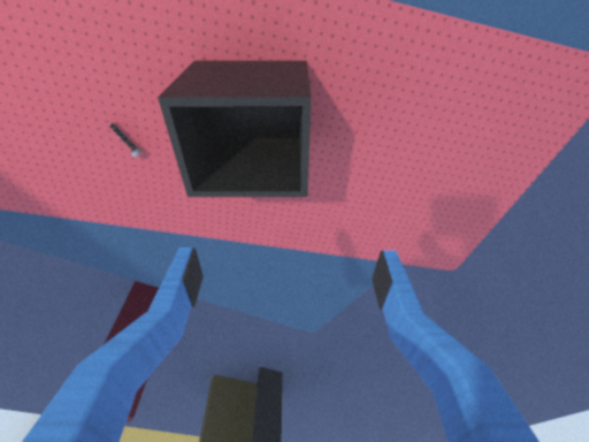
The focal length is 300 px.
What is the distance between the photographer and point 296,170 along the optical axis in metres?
0.24

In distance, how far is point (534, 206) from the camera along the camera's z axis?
4.312 feet

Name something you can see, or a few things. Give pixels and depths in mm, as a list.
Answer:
- bolt [127, 141]: 275 mm
- bin [241, 134]: 275 mm

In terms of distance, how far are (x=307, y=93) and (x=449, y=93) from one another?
0.15 m

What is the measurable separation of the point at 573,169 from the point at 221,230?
148.4 cm

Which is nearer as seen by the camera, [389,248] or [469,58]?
[469,58]

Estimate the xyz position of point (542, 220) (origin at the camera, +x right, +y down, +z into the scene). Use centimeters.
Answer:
(114.8, -0.3, 136.8)

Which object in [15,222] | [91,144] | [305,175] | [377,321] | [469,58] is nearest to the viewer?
[305,175]

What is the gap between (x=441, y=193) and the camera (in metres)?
0.33

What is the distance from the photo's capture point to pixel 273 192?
219 mm

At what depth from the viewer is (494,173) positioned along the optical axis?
1.008 ft

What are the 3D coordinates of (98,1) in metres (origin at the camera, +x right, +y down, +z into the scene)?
(-0.141, -0.157, 0.212)

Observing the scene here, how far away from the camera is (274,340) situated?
2120 millimetres

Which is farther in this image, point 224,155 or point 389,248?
point 389,248

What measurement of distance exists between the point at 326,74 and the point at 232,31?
3.10 inches

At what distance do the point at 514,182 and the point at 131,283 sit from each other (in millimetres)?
1836

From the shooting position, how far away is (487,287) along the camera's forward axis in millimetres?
1707

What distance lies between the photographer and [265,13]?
0.22 meters
